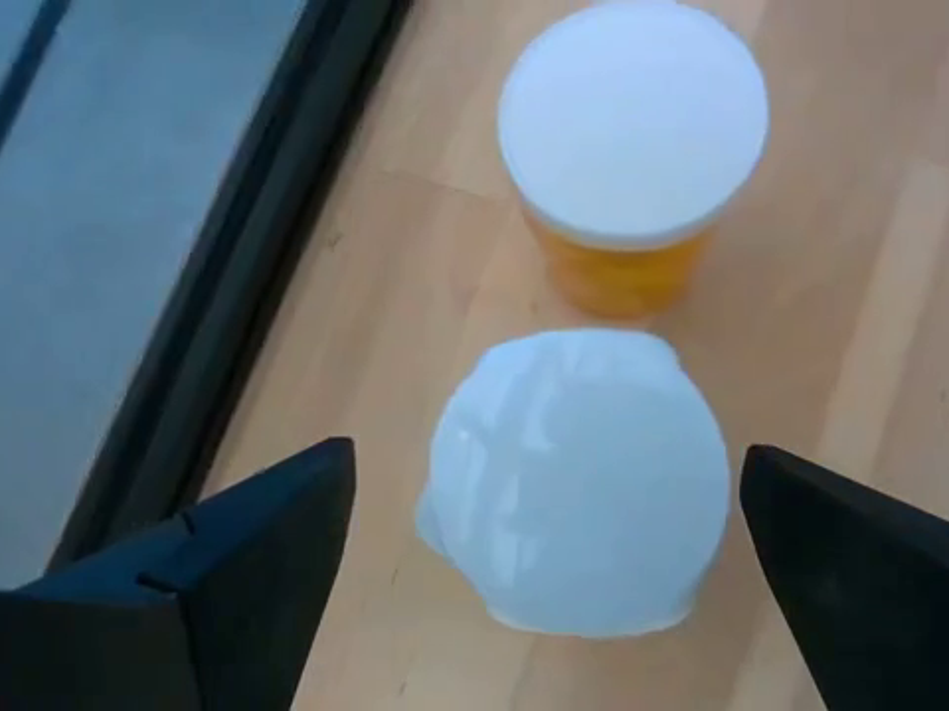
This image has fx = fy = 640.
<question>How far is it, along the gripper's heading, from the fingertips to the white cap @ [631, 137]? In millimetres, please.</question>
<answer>19 mm.</answer>
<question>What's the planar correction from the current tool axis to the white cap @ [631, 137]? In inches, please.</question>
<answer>0.5 in to the right / 2.1 in up.</answer>
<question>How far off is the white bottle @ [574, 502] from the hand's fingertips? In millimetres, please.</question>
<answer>16 mm.</answer>
